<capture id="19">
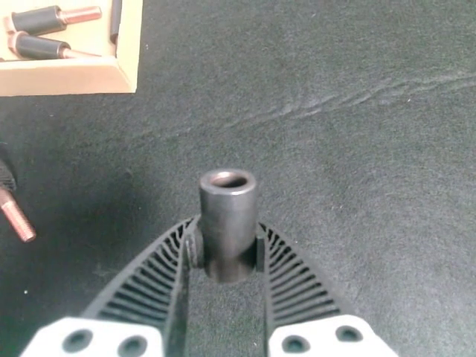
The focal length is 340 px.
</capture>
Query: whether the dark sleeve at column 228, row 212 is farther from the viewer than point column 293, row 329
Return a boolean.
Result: True
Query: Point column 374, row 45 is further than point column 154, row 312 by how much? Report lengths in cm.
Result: About 19.2 cm.
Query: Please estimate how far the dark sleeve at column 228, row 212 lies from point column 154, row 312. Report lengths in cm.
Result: About 4.0 cm.
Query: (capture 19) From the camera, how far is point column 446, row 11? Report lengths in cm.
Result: About 28.5 cm.
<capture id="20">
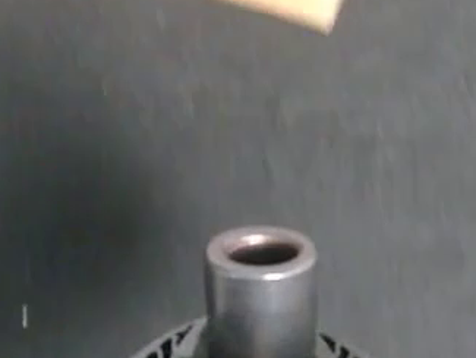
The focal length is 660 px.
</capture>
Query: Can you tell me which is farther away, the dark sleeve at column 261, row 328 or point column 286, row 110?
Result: Point column 286, row 110.
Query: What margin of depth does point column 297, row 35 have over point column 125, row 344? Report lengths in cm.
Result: About 3.8 cm.
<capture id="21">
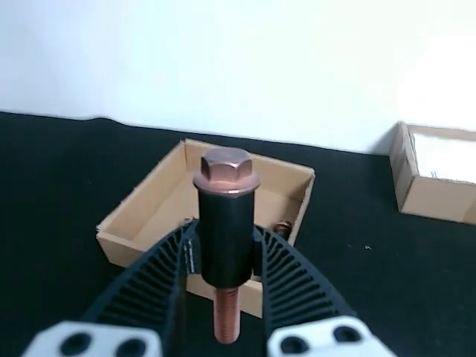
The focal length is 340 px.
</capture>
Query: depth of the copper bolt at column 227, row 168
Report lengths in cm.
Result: About 10.9 cm.
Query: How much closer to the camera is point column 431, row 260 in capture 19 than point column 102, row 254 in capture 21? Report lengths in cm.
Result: 9.8 cm.
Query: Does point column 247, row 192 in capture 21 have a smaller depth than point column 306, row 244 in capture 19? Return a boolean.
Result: True
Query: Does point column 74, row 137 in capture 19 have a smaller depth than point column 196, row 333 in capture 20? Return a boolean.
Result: False
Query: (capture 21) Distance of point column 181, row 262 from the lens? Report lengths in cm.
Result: About 10.8 cm.
